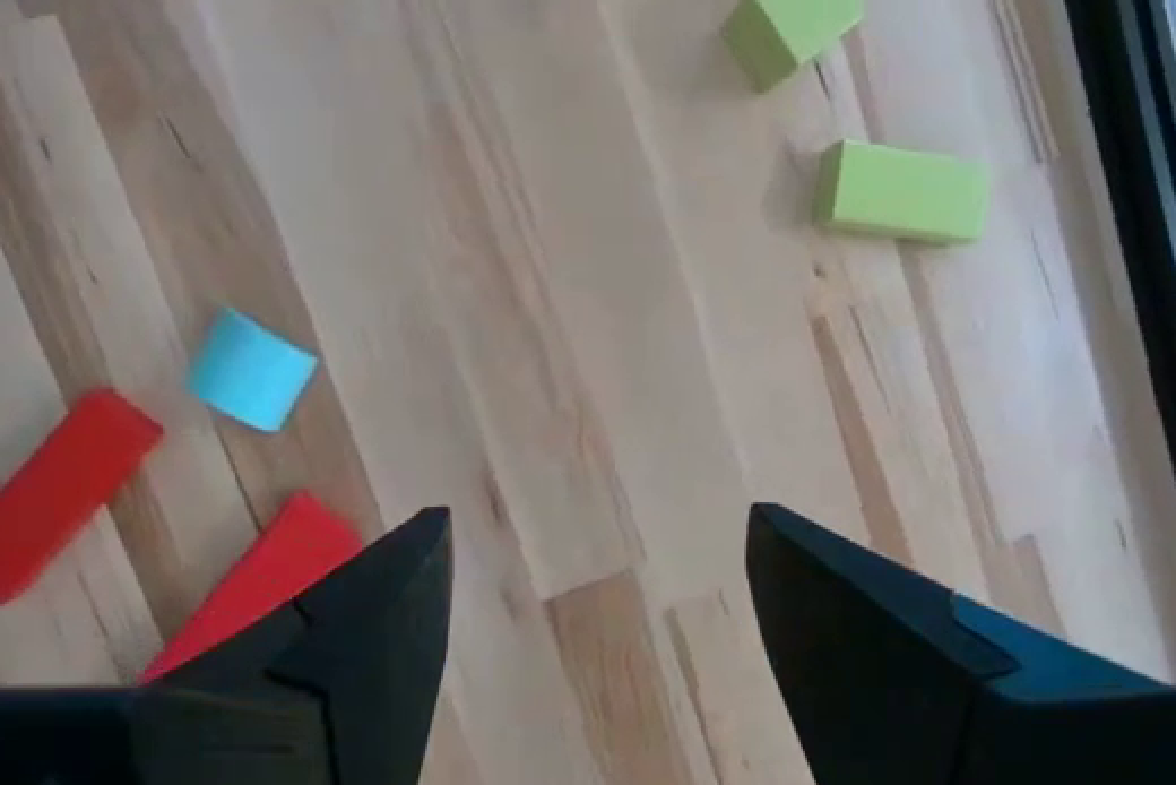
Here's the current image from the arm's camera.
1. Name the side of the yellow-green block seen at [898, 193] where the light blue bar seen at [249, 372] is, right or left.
left
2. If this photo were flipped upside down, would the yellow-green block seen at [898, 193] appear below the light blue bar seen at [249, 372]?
yes
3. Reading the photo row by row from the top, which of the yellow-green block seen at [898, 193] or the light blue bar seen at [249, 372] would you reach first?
the yellow-green block
